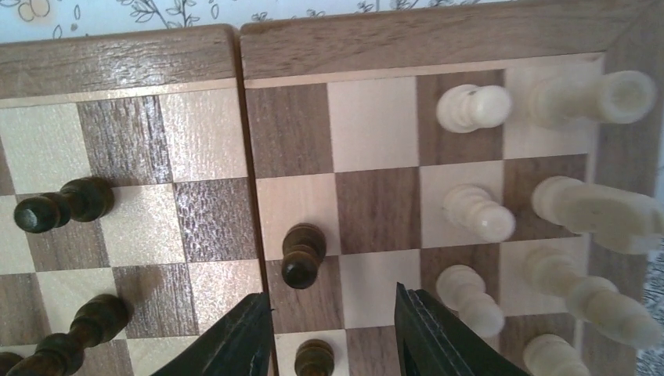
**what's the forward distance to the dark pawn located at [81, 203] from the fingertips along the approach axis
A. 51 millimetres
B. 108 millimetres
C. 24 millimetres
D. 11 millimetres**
C. 24 millimetres

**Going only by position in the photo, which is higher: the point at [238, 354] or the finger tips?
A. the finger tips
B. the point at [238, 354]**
A. the finger tips

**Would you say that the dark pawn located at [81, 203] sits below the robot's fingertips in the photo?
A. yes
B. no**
B. no

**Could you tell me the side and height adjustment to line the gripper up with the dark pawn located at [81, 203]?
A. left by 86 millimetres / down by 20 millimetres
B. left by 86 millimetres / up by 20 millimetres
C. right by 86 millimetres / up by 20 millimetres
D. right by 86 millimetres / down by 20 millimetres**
B. left by 86 millimetres / up by 20 millimetres

